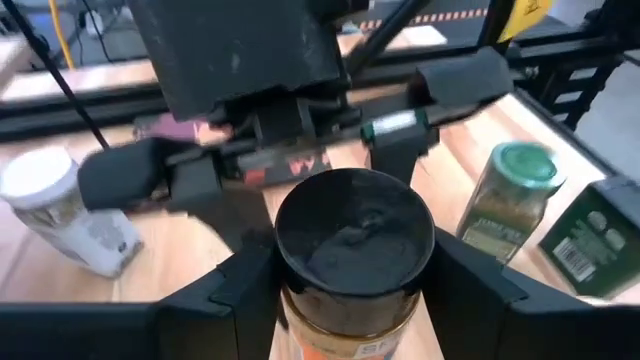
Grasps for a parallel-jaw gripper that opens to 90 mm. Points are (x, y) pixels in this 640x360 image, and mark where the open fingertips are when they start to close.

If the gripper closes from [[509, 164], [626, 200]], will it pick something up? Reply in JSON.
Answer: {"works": false, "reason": "slips"}

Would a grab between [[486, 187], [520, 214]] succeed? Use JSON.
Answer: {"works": false, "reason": "too_narrow"}

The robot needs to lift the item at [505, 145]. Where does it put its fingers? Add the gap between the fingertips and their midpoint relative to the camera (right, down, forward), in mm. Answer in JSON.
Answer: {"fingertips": [[464, 171], [563, 219]], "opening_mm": 68, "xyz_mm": [131, 7, 224]}

